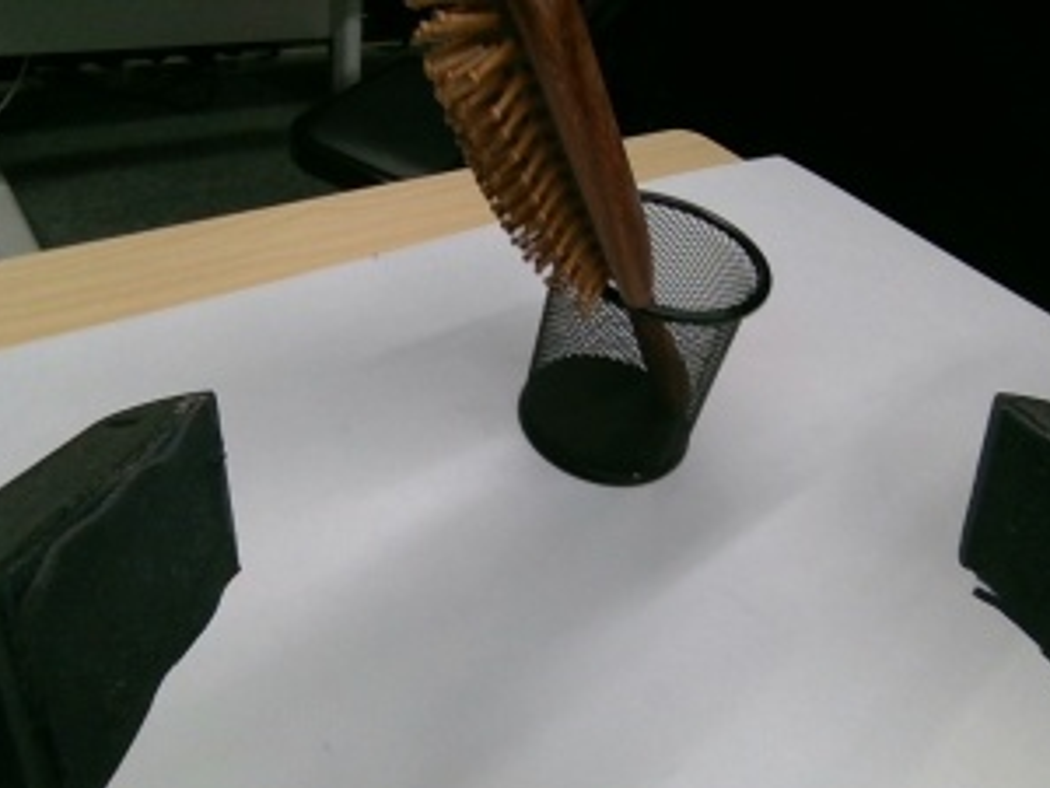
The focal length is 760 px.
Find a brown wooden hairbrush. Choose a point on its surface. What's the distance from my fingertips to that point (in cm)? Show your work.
Where the fingertips would meet: pixel (616, 433), depth ≈ 11.2 cm
Brown wooden hairbrush: pixel (509, 57), depth ≈ 18.0 cm
Ahead = object depth - fingertip depth = 18.0 - 11.2 = 6.8 cm
Right of the fingertips ≈ -1.9 cm
Down from the fingertips ≈ -8.8 cm
Straight-line distance = √(ahead² + right² + down²) = √(6.8² + (-1.9)² + (-8.8)²) = 11.3 cm
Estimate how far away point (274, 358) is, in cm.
35.5
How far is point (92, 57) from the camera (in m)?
1.80
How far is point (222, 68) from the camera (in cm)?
201.5
